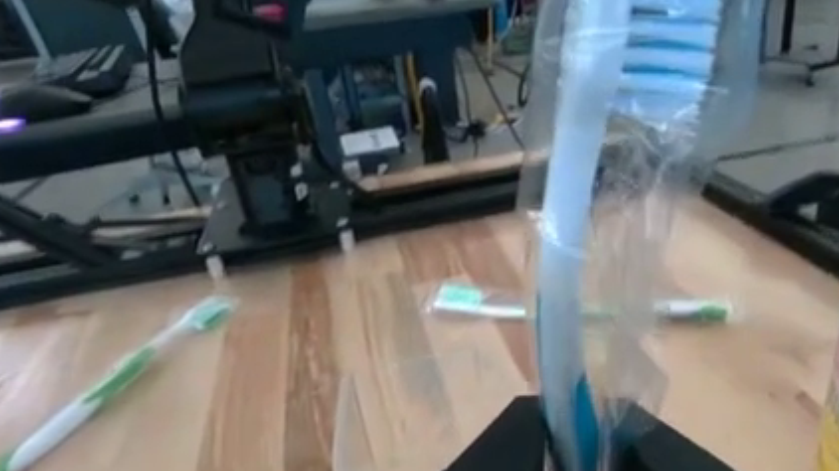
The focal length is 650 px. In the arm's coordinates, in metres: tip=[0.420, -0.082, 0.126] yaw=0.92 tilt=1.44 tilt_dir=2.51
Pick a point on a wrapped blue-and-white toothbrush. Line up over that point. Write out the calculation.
Wrapped blue-and-white toothbrush: pixel (575, 251)
Spot straight below the gripper: (573, 422)
Offset right in the image ≈ 0.002 m
Offset up in the image ≈ -0.009 m, ignoring height (the point only appears above the landing spot because of the viewpoint)
Image right, in the arm's axes = (cos(yaw), sin(yaw)) = (cos(0.92), sin(0.92)) = (0.606, 0.796)
Image up, in the arm's axes = (-sin(yaw), cos(yaw)) = (-0.796, 0.606)
Move = offset right × image right + offset up × image up = 0.002 × (0.606, 0.796) + (-0.009) × (-0.796, 0.606) = (0.008, -0.004) m
New position = tip + move = (0.420, -0.082) + (0.008, -0.004) = (0.428, -0.086) m
Distance to move = √(0.008² + (-0.004)²) = 0.009 m
Already lined up (within 0.02 m)? 0.009 < 0.02, so yes
